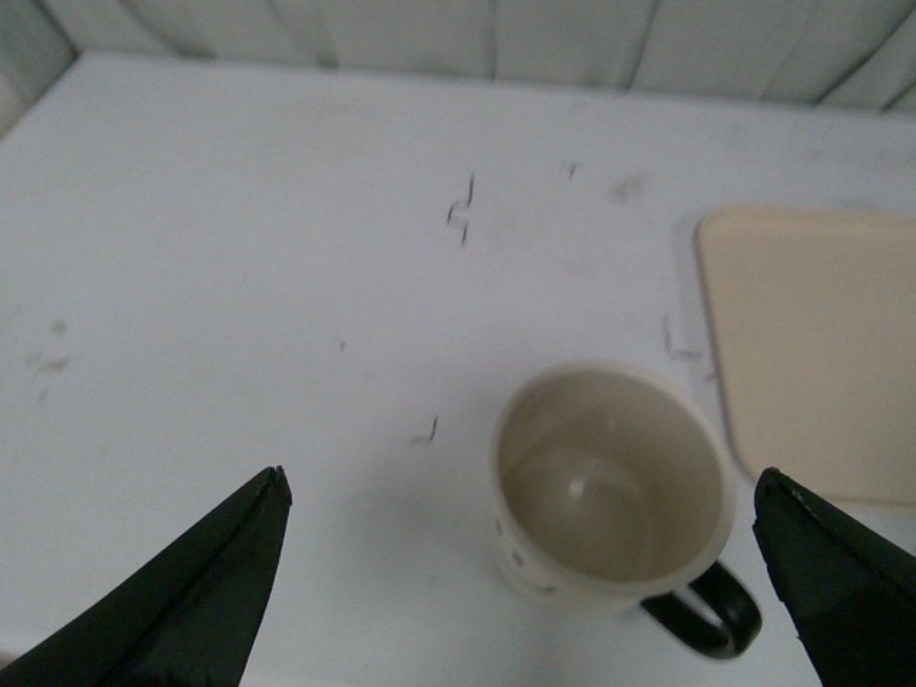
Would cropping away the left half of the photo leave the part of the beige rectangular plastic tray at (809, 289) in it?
Yes.

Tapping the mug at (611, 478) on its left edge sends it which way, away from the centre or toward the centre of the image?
Away from the centre.

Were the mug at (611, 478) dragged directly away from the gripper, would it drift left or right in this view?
Right.

